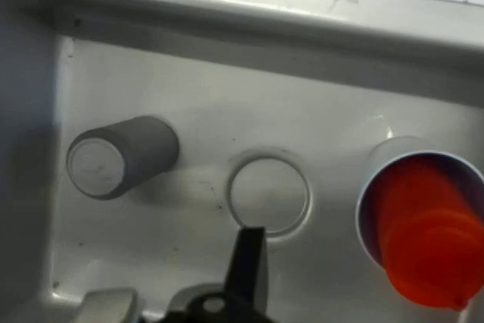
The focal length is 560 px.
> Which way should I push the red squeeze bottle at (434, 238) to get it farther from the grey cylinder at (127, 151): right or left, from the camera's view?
right
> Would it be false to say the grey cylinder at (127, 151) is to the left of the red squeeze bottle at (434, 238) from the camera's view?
no
